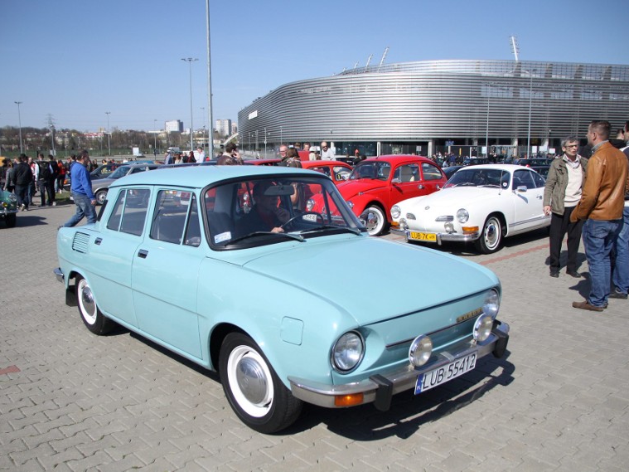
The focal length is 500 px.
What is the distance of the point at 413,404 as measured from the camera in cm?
380

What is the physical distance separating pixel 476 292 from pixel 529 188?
302 inches

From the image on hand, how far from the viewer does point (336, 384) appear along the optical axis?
2862mm

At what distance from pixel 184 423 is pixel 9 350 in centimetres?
268

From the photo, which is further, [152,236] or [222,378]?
[152,236]

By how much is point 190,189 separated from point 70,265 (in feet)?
7.87

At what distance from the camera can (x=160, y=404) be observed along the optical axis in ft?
12.8

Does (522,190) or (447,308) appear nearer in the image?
(447,308)

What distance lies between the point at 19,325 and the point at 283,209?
12.8 ft

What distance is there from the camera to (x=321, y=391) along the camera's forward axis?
2.82m

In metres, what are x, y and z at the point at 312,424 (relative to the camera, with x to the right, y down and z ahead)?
(-0.02, 1.32, 3.53)

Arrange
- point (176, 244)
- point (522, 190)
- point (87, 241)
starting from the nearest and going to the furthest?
point (176, 244), point (87, 241), point (522, 190)

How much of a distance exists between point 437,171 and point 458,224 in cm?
379

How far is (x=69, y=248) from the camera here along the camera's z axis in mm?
5515

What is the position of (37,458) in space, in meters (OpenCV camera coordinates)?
(-1.76, 1.41, 3.19)

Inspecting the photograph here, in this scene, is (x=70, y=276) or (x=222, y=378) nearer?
(x=222, y=378)

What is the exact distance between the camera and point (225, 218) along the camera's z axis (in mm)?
3883

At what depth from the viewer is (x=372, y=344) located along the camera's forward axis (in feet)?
9.67

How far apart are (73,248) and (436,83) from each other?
3088 inches

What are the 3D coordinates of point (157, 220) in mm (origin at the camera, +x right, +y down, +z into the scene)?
(-1354, -136, 4344)

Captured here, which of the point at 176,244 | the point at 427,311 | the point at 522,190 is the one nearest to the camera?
the point at 427,311

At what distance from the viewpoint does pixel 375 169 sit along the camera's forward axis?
12.1 meters

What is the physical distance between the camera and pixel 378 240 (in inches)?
174
